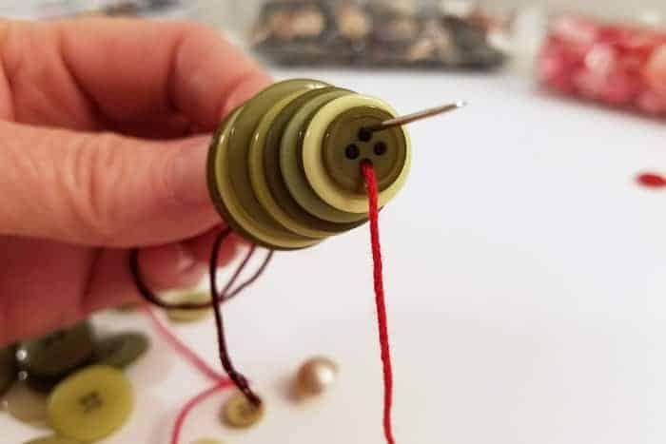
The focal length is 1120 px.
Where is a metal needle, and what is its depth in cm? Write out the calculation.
Location: (415, 117)
Edge pixels: (363, 128), (466, 103)
Size in the image = √((466 − 363)² + (128 − 103)²) = 106 px
Real size ≈ 1.8 cm
Distance from the camera = focal length × real size / size in the image = 1120 × 1.8 / 106 = 19.0 cm
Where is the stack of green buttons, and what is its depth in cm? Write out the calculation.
Location: (303, 163)
Edge pixels: (210, 193), (402, 130)
Size in the image = √((402 − 210)² + (193 − 130)²) = 202 px
Real size ≈ 3.5 cm
Distance from the camera = focal length × real size / size in the image = 1120 × 3.5 / 202 = 19.4 cm
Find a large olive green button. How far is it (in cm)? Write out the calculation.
Location: (239, 173)
Edge pixels: (250, 240), (256, 95)
Size in the image = √((256 − 250)² + (240 − 95)²) = 145 px
Real size ≈ 2.6 cm
Distance from the camera = focal length × real size / size in the image = 1120 × 2.6 / 145 = 20.1 cm
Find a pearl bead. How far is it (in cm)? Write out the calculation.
Location: (316, 376)
Edge pixels: (298, 391), (334, 362)
Size in the image = √((334 − 298)² + (391 − 362)²) = 46 px
Real size ≈ 1.0 cm
Distance from the camera = focal length × real size / size in the image = 1120 × 1.0 / 46 = 24.3 cm
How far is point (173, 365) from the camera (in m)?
0.26
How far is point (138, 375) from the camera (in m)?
0.26
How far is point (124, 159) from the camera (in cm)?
22.5
